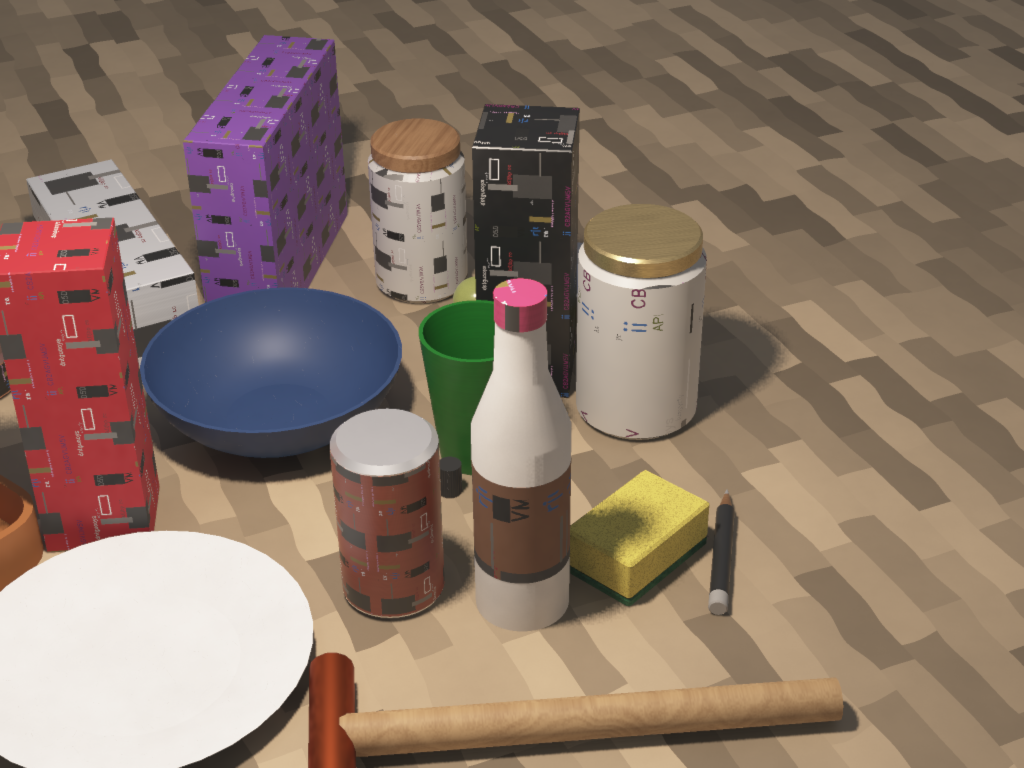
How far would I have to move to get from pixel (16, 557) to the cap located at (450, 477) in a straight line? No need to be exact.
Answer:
29 centimeters
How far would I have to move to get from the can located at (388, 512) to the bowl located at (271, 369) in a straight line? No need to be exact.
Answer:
31 centimeters
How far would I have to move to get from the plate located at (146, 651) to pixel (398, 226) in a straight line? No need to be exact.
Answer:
43 centimeters
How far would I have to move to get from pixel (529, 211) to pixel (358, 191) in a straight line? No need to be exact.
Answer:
40 centimeters
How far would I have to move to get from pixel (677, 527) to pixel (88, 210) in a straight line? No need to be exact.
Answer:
58 centimeters
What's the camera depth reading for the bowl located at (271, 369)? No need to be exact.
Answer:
125 centimeters
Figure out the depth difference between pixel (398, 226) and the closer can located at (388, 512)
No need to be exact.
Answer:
32 centimeters
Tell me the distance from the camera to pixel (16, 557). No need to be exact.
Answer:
105 centimeters
